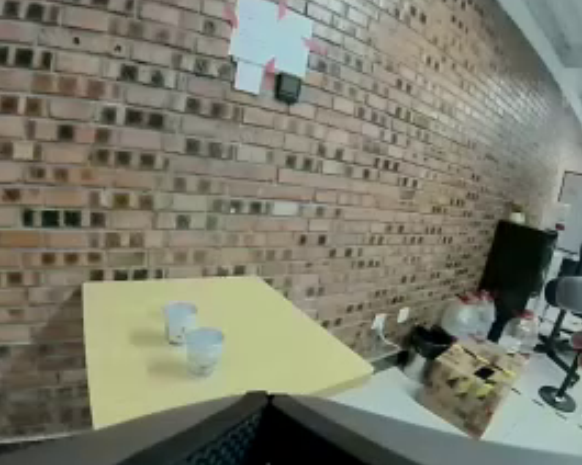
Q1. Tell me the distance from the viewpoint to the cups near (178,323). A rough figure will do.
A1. About 0.65 metres

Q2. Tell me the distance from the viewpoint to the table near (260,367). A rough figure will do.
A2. About 0.68 metres

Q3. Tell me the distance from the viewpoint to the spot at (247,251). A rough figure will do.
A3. About 1.19 metres

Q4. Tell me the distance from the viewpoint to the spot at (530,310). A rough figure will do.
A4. About 2.21 metres

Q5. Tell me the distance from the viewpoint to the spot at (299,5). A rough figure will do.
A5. About 1.02 metres

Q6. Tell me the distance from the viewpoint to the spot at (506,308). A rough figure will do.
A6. About 2.36 metres

